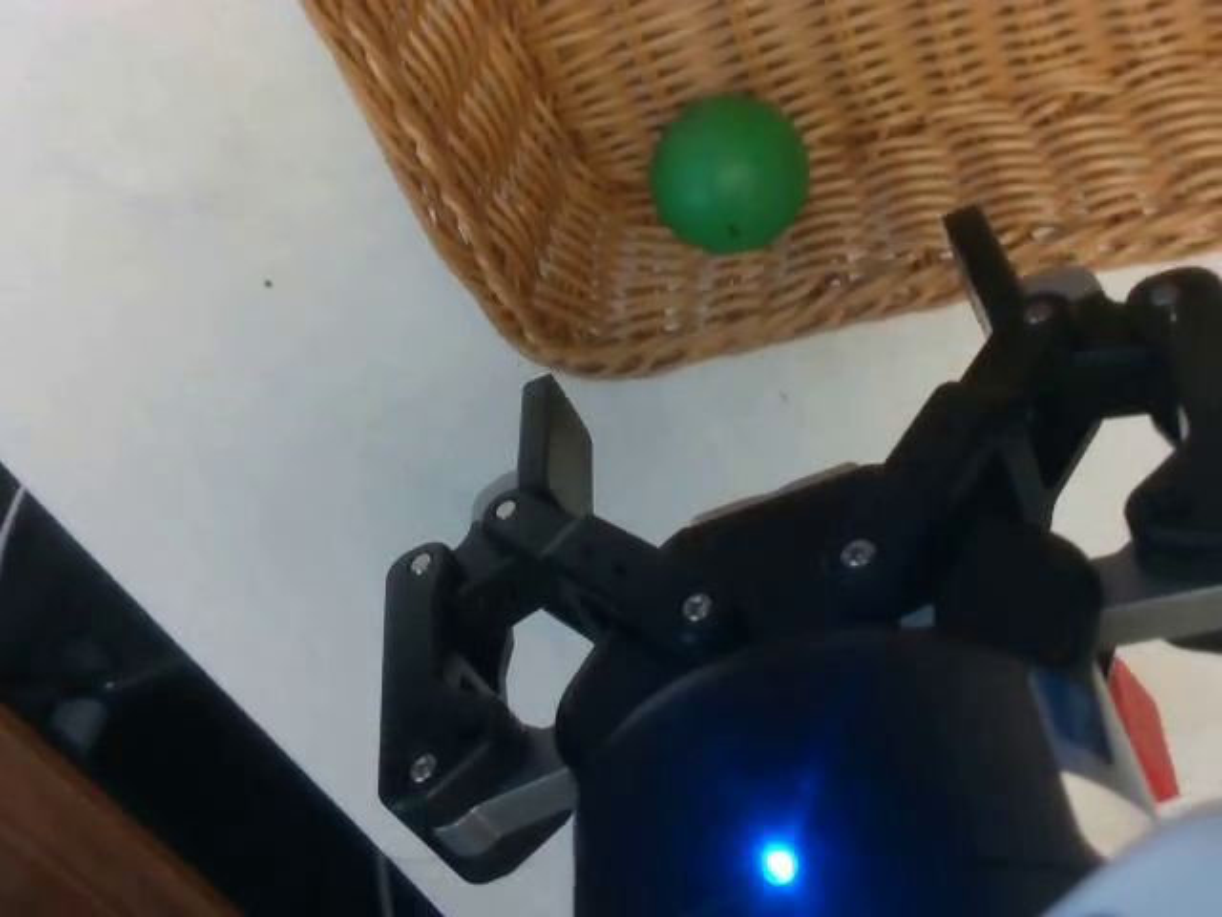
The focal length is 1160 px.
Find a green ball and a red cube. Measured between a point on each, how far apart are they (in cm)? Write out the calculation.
Green ball: pixel (728, 172), depth ≈ 30.8 cm
Red cube: pixel (1146, 717), depth ≈ 49.7 cm
Difference across the image ≈ 26.7 cm
Depth difference = 49.7 - 30.8 = 18.9 cm
Total distance = √(difference across the image² + depth difference²) = √(26.7² + 18.9²) = 32.7 cm
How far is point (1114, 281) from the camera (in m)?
0.378
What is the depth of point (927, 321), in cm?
39.6
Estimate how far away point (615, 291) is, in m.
0.354
